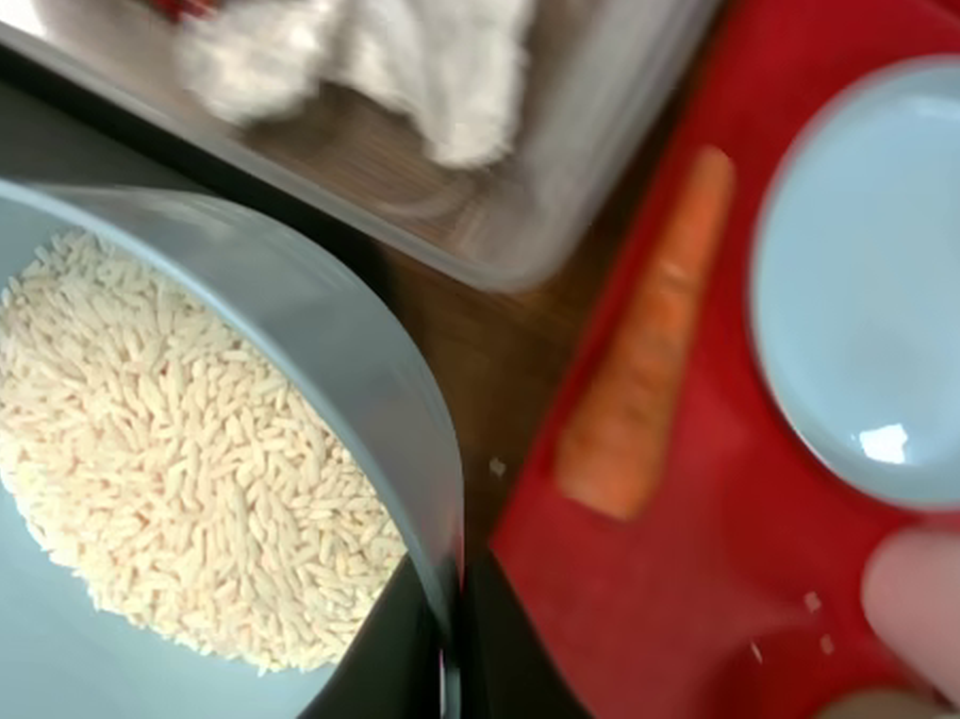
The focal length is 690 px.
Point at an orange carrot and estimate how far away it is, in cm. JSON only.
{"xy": [614, 443], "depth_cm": 24.9}
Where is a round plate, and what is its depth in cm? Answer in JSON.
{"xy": [946, 281], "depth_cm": 30.3}
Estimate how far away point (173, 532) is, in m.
0.127
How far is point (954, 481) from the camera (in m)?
0.296
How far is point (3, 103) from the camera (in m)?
0.246
